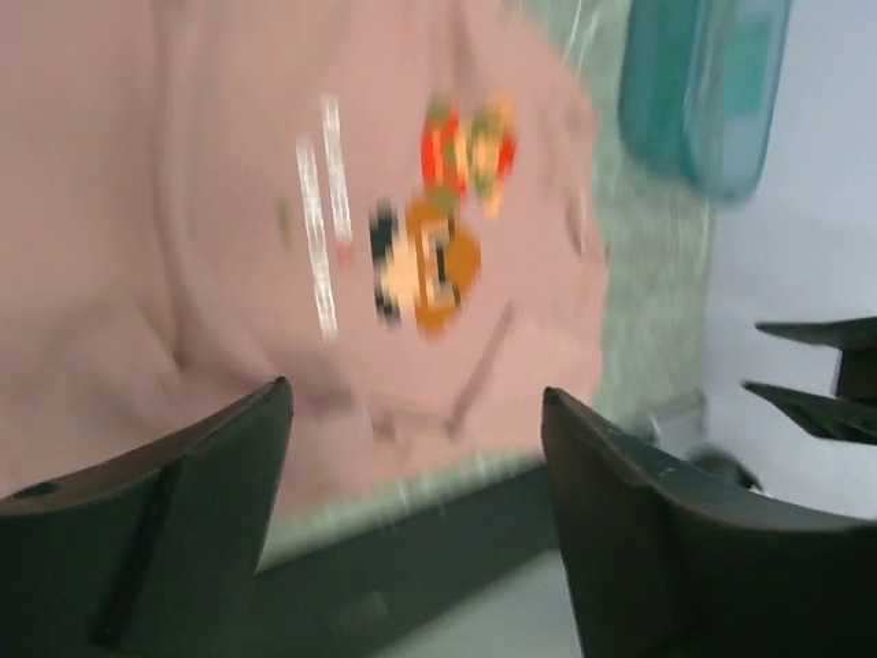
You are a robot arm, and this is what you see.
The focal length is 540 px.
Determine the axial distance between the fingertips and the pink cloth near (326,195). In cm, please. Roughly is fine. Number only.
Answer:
21
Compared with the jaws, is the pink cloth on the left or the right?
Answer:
left
